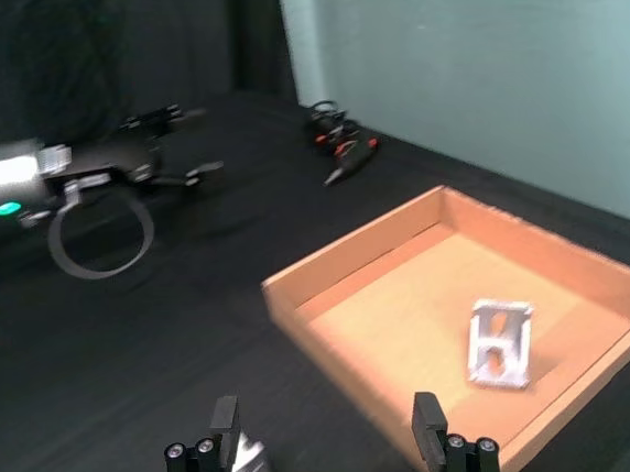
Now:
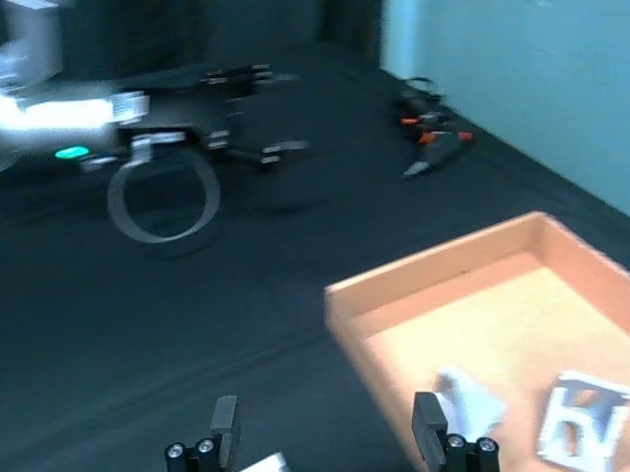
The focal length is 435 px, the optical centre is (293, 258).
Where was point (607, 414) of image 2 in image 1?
[519, 334]
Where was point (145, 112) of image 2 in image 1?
[69, 161]
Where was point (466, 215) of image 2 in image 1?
[383, 205]
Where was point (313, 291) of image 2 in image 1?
[256, 293]
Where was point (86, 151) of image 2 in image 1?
[20, 206]
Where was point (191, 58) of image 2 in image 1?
[119, 125]
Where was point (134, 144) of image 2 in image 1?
[64, 192]
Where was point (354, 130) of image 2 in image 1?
[276, 156]
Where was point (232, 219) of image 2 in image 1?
[174, 249]
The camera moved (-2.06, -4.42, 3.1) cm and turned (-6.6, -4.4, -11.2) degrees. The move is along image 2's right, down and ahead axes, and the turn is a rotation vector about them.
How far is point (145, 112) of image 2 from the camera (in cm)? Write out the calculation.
In image 1: (69, 161)
Lens distortion: small
With the camera's turn undone = (69, 161) rotated by (6.6, 4.4, 11.2) degrees = (130, 72)
Disparity in y = 72 - 112 = -40 px
Pixels from centre = 72 - 258 = -186 px
Depth = (focal length * move down - pixels from centre * move ahead) / disparity = (435 * (-4.42) - (-186) * 3.1) / (-40) = (-1922.7 - (-576.6)) / (-40) = -1346.1 / (-40) = 33.7 cm
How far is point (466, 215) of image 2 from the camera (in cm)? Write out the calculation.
In image 1: (383, 205)
Lens distortion: small
With the camera's turn undone = (383, 205) rotated by (6.6, 4.4, 11.2) degrees = (434, 175)
Disparity in y = 175 - 215 = -40 px
Pixels from centre = 175 - 258 = -83 px
Depth = (focal length * move down - pixels from centre * move ahead) / disparity = (435 * (-4.42) - (-83) * 3.1) / (-40) = (-1922.7 - (-257.3)) / (-40) = -1665.4 / (-40) = 41.6 cm
